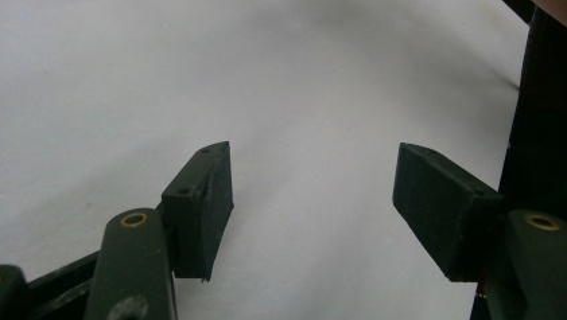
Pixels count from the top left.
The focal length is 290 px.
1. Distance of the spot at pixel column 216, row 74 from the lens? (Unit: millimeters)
171 mm, roughly.
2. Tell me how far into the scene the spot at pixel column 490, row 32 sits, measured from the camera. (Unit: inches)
Close to 14.7 in.
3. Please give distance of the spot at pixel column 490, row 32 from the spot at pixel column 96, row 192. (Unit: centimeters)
Best guess: 46.3 cm.
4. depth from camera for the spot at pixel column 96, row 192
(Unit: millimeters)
Looks like 120 mm.
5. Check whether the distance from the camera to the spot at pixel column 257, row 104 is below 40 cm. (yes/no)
yes
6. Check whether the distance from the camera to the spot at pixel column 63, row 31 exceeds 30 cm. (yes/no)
no
